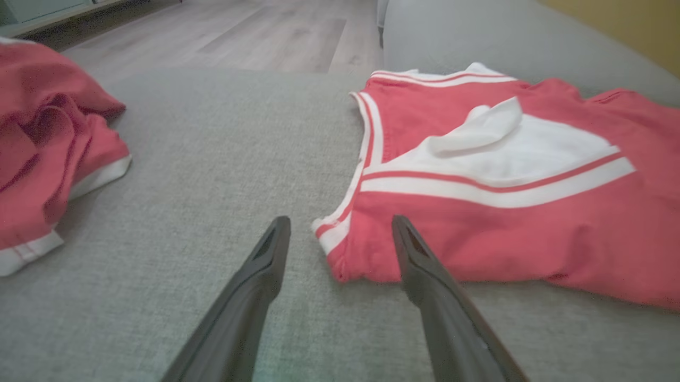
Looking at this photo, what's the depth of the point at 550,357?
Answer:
Approximately 10 centimetres.
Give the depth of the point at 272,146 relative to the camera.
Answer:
Maybe 19 centimetres.
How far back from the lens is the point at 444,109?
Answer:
It's 22 centimetres away.
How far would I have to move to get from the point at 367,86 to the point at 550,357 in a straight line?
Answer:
Around 24 centimetres, point to point.
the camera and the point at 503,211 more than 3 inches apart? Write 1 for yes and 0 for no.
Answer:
1
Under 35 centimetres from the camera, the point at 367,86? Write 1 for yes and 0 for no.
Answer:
1
